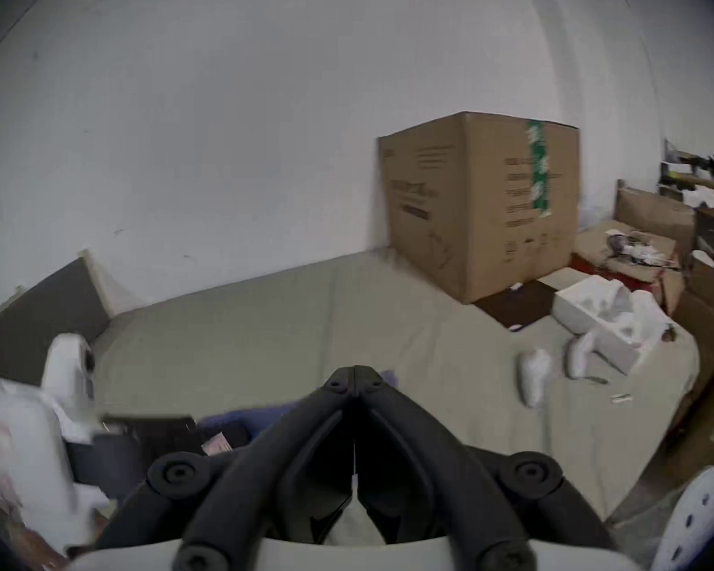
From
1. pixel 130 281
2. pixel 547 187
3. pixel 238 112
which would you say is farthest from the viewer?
pixel 130 281

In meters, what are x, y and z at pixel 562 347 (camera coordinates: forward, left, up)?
(0.431, -0.451, -0.145)

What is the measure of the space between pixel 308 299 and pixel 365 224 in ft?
1.582

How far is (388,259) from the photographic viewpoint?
1020mm

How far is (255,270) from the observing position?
3.489 feet

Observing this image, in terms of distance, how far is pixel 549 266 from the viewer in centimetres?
68.6

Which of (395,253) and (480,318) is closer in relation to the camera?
(480,318)

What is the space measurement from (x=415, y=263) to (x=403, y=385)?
1.855ft

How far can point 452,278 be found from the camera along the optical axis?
694 millimetres

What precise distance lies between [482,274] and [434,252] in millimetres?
182

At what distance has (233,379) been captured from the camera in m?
0.512

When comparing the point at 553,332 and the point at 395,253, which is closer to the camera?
the point at 553,332

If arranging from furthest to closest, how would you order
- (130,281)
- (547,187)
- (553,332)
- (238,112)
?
(130,281) → (238,112) → (547,187) → (553,332)

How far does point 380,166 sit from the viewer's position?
102.1cm

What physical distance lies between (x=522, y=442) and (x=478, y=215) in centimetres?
48.7

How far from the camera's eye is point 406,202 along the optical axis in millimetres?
874

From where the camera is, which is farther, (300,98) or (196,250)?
(196,250)

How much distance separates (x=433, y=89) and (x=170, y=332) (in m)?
1.481

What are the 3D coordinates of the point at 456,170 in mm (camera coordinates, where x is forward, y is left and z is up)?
(538, -242, 272)

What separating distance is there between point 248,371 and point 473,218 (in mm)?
639

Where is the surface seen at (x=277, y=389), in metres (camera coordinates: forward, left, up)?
(0.479, 0.160, -0.216)

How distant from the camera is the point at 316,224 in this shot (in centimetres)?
105.7

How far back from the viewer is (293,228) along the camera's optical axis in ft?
3.402
